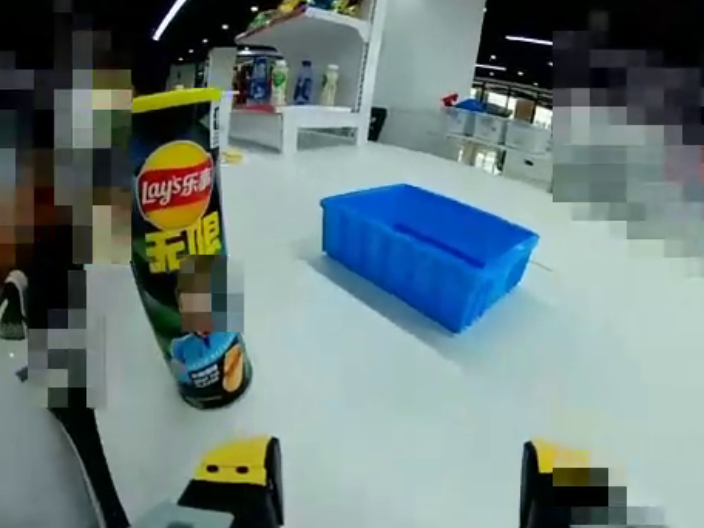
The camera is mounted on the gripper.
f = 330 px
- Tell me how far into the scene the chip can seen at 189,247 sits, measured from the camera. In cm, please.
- That's 15.8 centimetres.
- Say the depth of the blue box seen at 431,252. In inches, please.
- Depth: 11.5 inches.
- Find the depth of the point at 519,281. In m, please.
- It's roughly 0.392 metres from the lens.
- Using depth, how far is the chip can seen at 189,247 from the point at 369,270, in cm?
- I'd say 23.8 centimetres.
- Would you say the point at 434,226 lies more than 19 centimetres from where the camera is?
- yes
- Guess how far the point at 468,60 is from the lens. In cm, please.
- About 289.7 centimetres from the camera.
